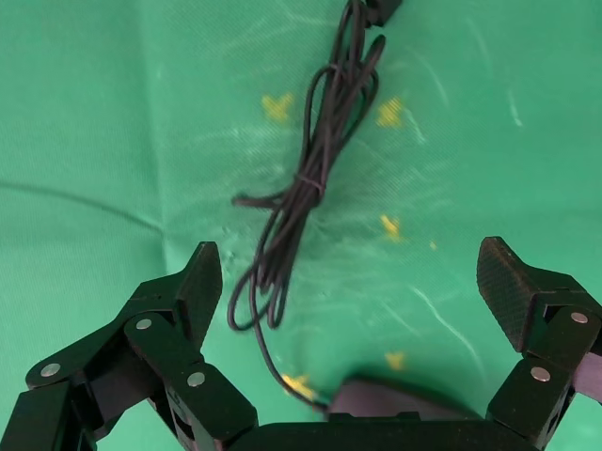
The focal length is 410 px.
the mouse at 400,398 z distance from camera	22cm
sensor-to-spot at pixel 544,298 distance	11cm
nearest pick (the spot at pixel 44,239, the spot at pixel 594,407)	the spot at pixel 44,239
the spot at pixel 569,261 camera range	24cm
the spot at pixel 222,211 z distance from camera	20cm
